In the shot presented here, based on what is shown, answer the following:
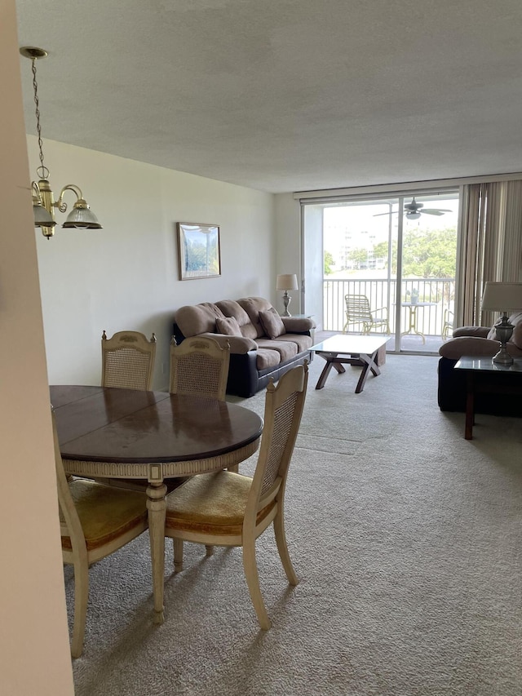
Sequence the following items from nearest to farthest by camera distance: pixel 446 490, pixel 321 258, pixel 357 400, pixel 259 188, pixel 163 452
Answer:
pixel 163 452
pixel 446 490
pixel 357 400
pixel 259 188
pixel 321 258

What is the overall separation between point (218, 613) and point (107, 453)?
82 centimetres

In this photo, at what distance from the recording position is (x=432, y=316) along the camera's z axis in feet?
28.5

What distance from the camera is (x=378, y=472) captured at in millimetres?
3395

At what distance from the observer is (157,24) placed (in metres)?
2.17

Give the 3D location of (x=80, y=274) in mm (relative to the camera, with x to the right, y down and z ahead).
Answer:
(-1599, -650, 4445)

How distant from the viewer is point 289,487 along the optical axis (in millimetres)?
3191

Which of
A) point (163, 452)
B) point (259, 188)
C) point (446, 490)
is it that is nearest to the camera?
point (163, 452)

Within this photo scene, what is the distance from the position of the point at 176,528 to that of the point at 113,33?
2168 mm

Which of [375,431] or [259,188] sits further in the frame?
[259,188]

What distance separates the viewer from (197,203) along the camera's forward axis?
6.09m

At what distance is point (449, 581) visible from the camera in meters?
2.24

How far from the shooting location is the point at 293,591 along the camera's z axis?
7.22 ft

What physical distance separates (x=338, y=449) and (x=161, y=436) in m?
2.03

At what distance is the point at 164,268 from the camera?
556cm

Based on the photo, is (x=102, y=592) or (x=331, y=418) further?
(x=331, y=418)

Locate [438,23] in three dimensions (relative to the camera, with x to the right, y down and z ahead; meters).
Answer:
(0.78, -1.44, 2.22)

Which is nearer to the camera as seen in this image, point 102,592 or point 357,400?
point 102,592

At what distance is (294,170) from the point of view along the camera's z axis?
5.79 m

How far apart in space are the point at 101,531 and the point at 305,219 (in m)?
7.24

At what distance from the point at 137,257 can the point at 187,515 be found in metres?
3.65

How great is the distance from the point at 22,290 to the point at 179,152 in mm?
4283

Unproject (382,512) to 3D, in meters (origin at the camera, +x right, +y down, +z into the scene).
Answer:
(0.69, 0.94, 2.86)
